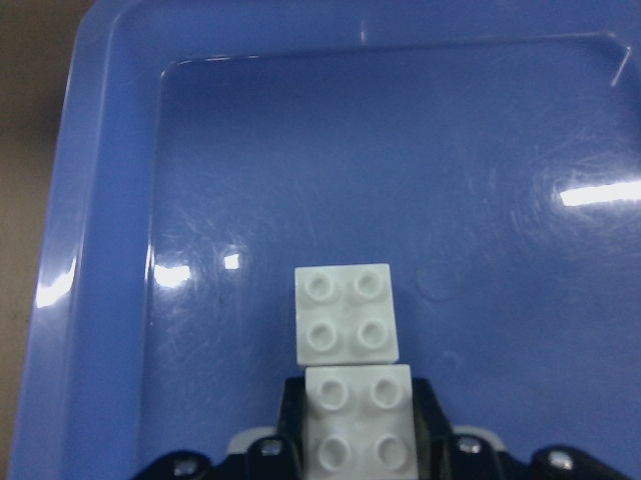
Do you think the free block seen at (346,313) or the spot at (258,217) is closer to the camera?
free block seen at (346,313)
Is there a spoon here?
No, there is no spoon in view.
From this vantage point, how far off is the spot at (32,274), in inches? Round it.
7
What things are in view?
Two white blocks, a blue tray, black gripper fingers
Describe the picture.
A black gripper holds a white studded block right next to a similar block lying in a shiny blue tray.
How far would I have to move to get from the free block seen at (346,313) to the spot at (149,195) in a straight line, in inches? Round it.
4
